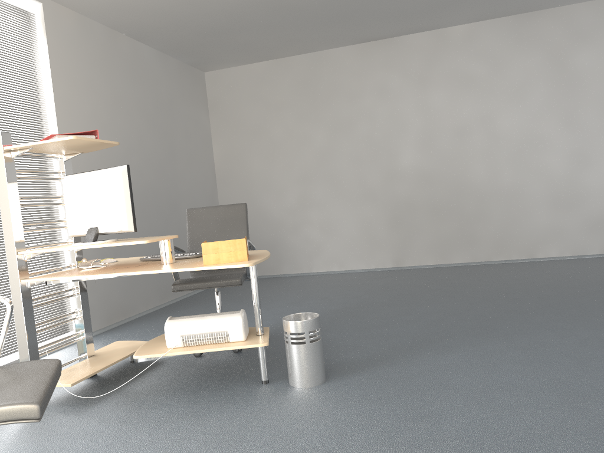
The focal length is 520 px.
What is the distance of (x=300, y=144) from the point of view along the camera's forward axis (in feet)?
23.4

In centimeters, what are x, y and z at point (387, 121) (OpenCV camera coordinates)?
(112, -136, 681)

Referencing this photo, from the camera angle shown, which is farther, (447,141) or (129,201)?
(447,141)

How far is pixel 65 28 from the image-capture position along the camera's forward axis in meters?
4.74

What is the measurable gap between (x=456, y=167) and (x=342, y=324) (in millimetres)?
3291

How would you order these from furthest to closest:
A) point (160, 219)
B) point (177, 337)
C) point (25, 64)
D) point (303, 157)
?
point (303, 157), point (160, 219), point (25, 64), point (177, 337)

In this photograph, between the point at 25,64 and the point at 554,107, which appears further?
the point at 554,107

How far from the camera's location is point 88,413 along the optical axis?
9.13 feet

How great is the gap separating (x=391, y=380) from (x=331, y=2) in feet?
13.0

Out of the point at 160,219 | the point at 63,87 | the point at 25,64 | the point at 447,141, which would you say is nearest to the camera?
the point at 25,64

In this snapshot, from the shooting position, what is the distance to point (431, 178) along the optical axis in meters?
6.71

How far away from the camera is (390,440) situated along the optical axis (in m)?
2.13

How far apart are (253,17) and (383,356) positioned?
3.90 meters

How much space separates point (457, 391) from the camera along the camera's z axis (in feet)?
8.44

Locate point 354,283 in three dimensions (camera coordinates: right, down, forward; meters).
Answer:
(0.61, 0.67, 6.13)

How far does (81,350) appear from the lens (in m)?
3.42

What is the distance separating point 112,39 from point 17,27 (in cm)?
120

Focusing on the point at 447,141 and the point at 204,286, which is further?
the point at 447,141

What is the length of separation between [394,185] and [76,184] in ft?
15.0

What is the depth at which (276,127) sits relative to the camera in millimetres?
7222

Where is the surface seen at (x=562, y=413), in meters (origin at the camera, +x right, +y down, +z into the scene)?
(1.10, 0.79, 2.22)

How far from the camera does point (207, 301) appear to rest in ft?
19.5

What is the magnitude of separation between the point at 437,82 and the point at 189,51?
3.12 metres
